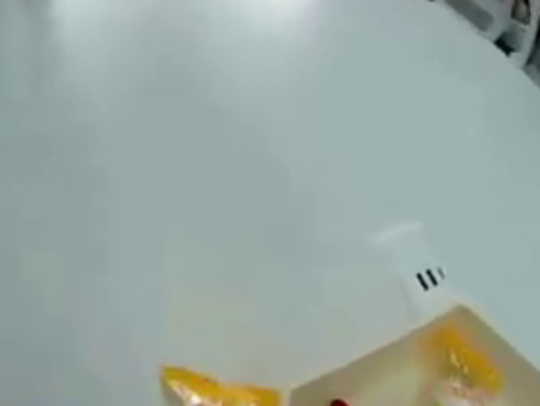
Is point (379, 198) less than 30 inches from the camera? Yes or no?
yes
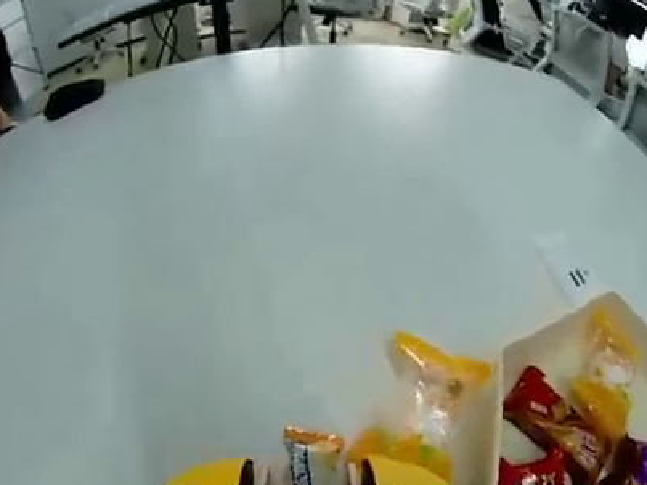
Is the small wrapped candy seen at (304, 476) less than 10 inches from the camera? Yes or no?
yes
